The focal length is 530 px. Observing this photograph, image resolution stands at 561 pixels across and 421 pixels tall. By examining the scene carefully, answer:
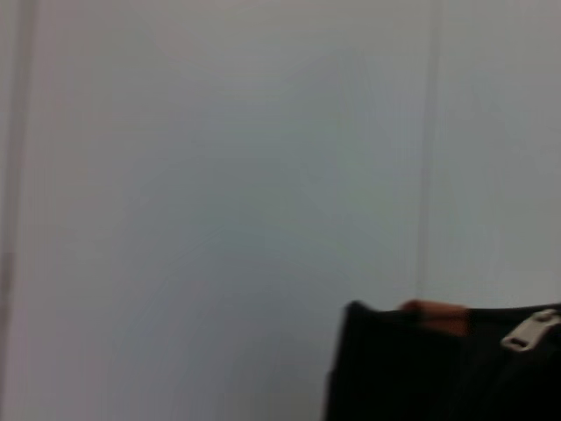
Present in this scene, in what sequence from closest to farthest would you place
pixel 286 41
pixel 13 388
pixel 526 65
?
pixel 13 388, pixel 286 41, pixel 526 65

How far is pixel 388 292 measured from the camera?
19.10 inches

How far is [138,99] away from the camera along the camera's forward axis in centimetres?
40.5

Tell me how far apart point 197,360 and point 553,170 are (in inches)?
15.78

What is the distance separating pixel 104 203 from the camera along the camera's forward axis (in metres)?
0.396

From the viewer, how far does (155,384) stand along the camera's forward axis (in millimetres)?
409

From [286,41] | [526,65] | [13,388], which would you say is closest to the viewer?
[13,388]

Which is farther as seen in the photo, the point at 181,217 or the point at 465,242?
the point at 465,242

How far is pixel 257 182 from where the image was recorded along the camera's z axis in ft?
1.437

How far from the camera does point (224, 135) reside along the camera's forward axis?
42.8cm

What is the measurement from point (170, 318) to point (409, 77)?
301 mm

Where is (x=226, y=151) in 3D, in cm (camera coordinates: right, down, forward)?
(-3.9, -4.9, 42.9)

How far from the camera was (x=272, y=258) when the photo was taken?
1.454ft

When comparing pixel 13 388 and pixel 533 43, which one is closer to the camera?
pixel 13 388

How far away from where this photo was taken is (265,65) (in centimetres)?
44.1

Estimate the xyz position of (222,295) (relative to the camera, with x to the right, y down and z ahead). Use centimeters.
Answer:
(-4.2, 6.6, 42.8)

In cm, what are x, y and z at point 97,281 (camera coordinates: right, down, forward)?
(-13.0, 5.1, 39.5)

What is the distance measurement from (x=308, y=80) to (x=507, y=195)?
236 mm

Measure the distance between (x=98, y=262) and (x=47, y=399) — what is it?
102 mm

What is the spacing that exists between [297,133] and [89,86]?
6.57 inches

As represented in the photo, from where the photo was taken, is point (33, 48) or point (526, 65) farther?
point (526, 65)

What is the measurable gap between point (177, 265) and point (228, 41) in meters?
0.183

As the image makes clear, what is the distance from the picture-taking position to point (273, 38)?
444 millimetres
